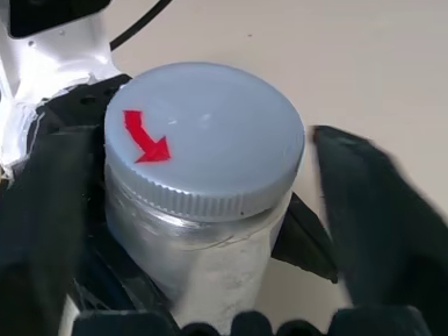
Width-wise, the grey cap comes in at 0.052 metres.
The scene depth at the grey cap is 0.120 metres.
